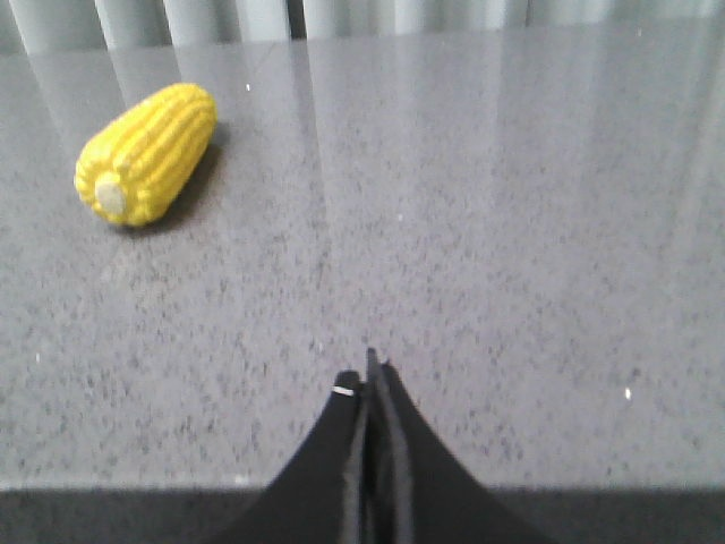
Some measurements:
The camera sees the spot at (x=574, y=483) at a depth of 0.165 m.
The z-distance from the camera to the spot at (x=427, y=394) is 0.196 m.
The spot at (x=535, y=469) is at a depth of 0.169 m.
The spot at (x=354, y=185) has a depth from the camera of 0.342 m.
The spot at (x=161, y=371) is at a depth of 0.214 m.
The distance of the spot at (x=161, y=371) from the spot at (x=604, y=256) is about 0.200 m.
